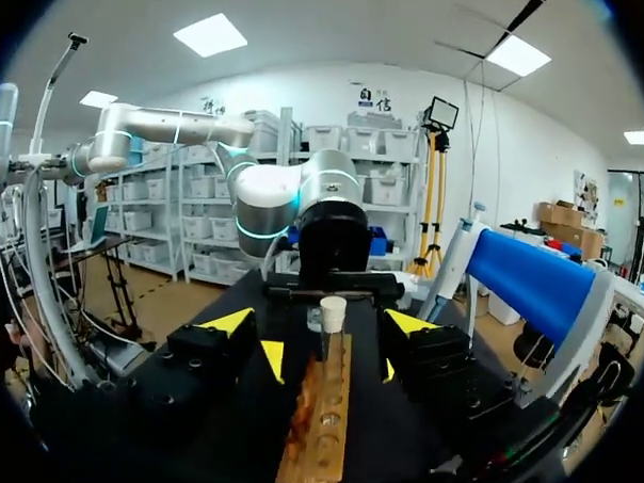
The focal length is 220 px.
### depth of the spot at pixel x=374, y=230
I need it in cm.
221.7 cm

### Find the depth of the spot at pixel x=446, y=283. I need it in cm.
28.4 cm

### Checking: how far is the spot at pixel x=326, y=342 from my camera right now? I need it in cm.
17.9 cm

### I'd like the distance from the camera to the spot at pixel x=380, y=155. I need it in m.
1.688 m

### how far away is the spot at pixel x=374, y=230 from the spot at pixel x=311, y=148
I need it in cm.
101.0 cm

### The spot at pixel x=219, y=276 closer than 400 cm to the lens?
Yes

